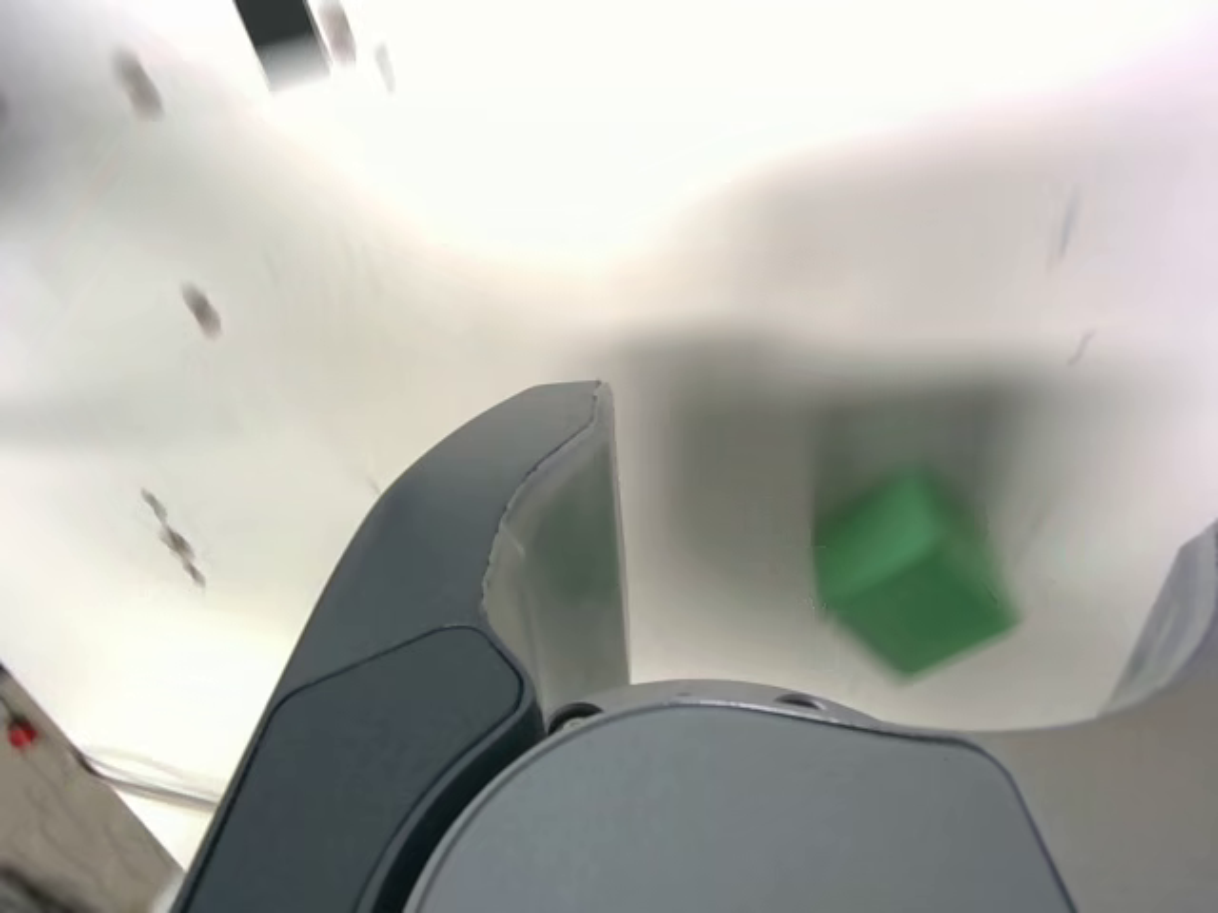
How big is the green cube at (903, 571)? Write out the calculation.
Physical span ≈ 5.4 cm
Edges: (864, 493), (946, 658)
Span in pixels = √((946 − 864)² + (658 − 493)²) = 184 px
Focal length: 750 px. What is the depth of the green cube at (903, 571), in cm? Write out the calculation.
Distance from the camera = focal length × physical span ÷ span in pixels = 750 × 5.4 ÷ 184 = 22.0 cm
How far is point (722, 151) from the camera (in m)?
0.187
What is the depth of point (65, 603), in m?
0.344
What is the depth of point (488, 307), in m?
0.222
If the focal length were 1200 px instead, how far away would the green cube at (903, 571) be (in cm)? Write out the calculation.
Distance from the camera = focal length × physical span ÷ span in pixels = 1200 × 5.4 ÷ 184 = 35.2 cm
